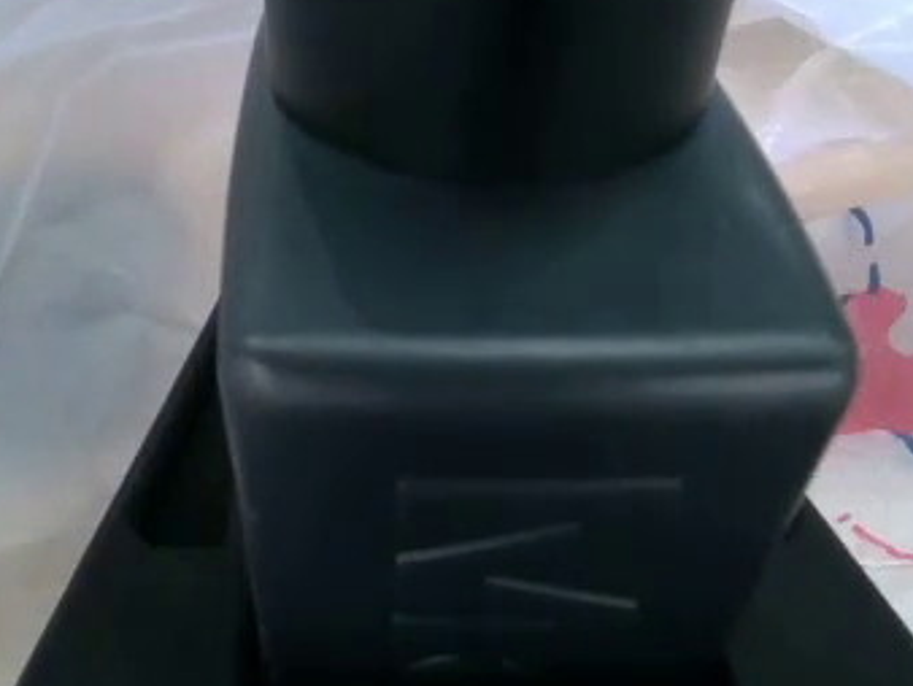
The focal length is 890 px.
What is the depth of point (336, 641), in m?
0.065
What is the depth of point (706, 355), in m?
0.051
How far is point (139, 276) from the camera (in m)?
0.157
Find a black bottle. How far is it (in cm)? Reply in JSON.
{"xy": [538, 344], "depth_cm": 5.0}
